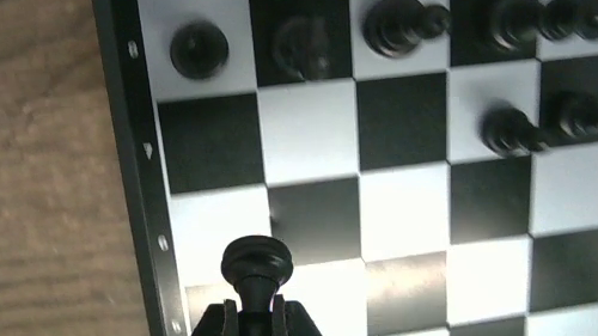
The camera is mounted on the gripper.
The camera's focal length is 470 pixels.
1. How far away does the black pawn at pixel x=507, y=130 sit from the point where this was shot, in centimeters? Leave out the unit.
15.1
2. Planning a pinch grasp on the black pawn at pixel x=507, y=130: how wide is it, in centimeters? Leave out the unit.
1.8
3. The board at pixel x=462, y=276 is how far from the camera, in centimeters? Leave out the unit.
17.1
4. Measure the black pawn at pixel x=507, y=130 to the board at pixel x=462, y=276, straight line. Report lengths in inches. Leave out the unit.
2.2
